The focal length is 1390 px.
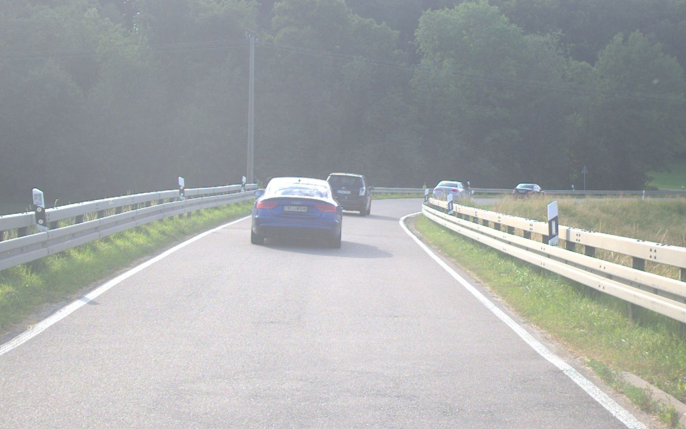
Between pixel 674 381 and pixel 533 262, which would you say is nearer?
pixel 674 381

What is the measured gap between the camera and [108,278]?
17447 mm

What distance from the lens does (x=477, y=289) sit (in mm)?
17879

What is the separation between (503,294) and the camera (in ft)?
57.0

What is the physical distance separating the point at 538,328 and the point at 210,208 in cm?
2415

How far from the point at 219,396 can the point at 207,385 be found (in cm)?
48

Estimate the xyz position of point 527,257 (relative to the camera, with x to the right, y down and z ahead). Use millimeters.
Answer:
(2887, 673, 21802)

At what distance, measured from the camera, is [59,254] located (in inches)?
692

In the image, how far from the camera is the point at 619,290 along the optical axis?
1536cm

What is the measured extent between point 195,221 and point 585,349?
19682 millimetres

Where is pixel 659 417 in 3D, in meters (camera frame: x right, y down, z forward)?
(1.98, 1.26, 8.72)

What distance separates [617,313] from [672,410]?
16.9ft

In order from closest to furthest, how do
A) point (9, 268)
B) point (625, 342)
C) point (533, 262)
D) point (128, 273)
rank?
point (625, 342) → point (9, 268) → point (128, 273) → point (533, 262)

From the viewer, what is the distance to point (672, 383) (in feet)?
30.9

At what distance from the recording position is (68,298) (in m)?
15.2

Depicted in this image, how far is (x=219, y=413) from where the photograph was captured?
8506mm

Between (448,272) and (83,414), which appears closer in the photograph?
(83,414)

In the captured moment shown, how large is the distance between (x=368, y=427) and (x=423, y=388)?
1.67 m

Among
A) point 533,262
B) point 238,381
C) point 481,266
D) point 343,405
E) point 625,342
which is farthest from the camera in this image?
point 481,266

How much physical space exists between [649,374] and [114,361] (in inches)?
156

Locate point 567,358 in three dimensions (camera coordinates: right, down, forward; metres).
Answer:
(1.86, 1.18, 11.53)

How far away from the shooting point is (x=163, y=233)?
2631 cm

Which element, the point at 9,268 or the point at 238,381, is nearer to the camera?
the point at 238,381
